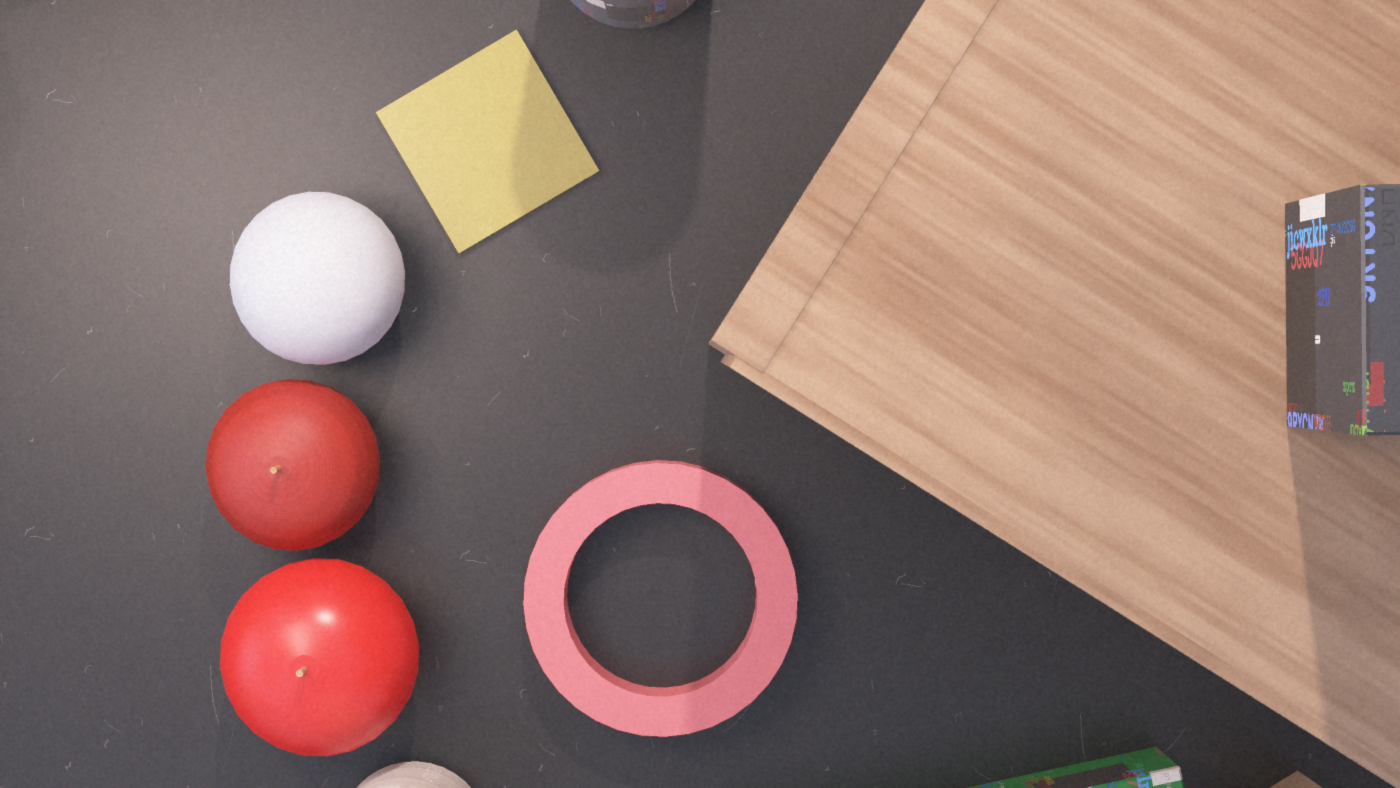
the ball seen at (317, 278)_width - 7 centimetres
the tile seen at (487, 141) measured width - 6 centimetres
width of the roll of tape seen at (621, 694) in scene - 11 centimetres
